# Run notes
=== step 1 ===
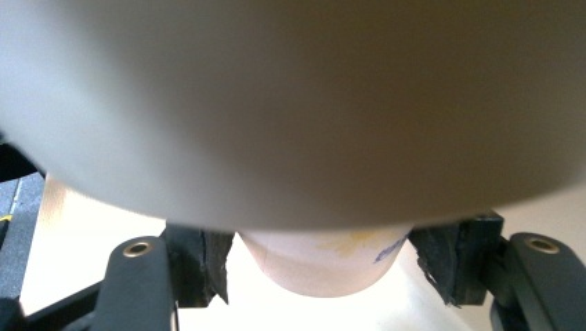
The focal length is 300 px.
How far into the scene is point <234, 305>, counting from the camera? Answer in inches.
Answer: 7.3 inches
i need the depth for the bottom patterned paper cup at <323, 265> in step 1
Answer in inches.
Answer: 2.8 inches
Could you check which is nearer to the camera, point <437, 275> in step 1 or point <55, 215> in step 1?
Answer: point <437, 275> in step 1
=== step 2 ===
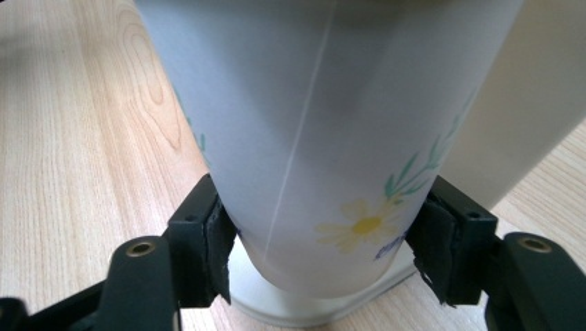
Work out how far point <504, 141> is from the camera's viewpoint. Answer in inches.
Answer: 3.8 inches
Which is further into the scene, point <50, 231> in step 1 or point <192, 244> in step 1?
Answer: point <50, 231> in step 1
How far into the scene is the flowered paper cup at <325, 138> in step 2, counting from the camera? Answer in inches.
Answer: 1.7 inches
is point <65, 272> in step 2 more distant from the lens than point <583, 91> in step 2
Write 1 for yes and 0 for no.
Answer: 1
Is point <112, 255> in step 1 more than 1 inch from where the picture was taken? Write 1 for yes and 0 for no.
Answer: 1
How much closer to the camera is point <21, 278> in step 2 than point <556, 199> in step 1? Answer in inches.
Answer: 2.8 inches
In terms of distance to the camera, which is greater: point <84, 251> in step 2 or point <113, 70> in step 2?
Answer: point <113, 70> in step 2
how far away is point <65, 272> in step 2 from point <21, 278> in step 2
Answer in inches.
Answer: 0.9 inches
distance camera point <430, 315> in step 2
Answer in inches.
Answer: 4.9 inches
